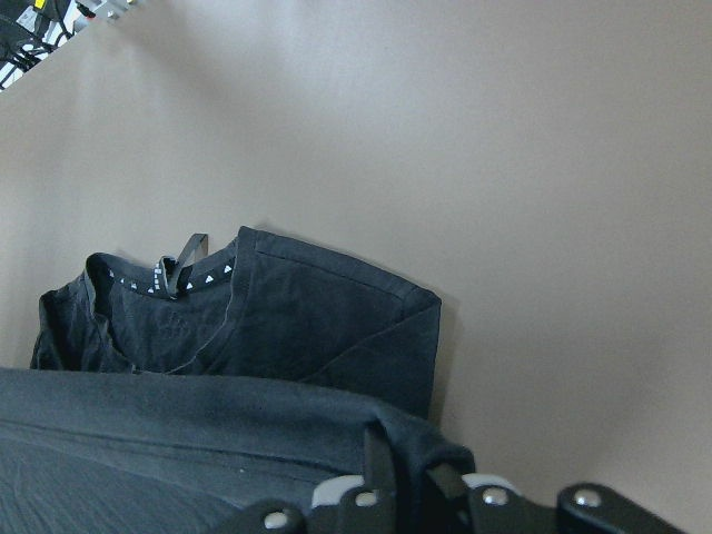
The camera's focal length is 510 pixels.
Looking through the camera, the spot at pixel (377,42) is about 36.7 centimeters away.
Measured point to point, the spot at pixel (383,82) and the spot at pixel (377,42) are 3.6 centimeters apart.
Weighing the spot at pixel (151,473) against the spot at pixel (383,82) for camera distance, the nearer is the spot at pixel (151,473).
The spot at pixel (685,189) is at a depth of 22.7 centimeters.
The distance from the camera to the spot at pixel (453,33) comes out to 33.2 centimeters.
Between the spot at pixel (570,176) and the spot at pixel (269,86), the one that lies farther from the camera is the spot at pixel (269,86).
